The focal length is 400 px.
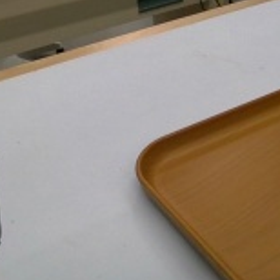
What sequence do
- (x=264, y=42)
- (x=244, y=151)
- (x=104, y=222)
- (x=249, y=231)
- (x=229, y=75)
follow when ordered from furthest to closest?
(x=264, y=42) → (x=229, y=75) → (x=244, y=151) → (x=104, y=222) → (x=249, y=231)

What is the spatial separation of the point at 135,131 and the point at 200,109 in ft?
0.179

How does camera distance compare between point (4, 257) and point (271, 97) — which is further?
point (271, 97)

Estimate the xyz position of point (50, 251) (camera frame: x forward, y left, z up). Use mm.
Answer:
(199, 46, -57)

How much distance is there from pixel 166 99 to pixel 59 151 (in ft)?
0.332

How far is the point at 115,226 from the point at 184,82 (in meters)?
0.177

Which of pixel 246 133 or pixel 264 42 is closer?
pixel 246 133

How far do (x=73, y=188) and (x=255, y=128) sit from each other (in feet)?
0.415

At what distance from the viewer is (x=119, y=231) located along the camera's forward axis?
0.204 metres

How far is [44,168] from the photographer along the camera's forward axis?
26.2 cm

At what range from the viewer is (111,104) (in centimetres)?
33.0

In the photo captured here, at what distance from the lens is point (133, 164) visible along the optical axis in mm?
254

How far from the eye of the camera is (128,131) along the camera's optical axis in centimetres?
28.8

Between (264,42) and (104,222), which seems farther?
(264,42)

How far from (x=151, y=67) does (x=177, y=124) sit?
0.113 metres

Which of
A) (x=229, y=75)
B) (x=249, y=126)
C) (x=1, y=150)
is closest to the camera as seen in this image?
(x=249, y=126)

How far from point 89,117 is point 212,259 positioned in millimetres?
176

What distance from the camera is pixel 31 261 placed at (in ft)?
0.638

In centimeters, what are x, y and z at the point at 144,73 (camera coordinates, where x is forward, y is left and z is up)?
(37.5, -0.4, 6.3)

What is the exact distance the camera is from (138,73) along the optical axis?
1.236 feet

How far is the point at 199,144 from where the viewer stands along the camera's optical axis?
25.6 centimetres

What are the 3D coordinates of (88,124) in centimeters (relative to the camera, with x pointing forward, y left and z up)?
(30.6, 4.0, 1.2)

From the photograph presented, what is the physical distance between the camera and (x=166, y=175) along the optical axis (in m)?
0.236
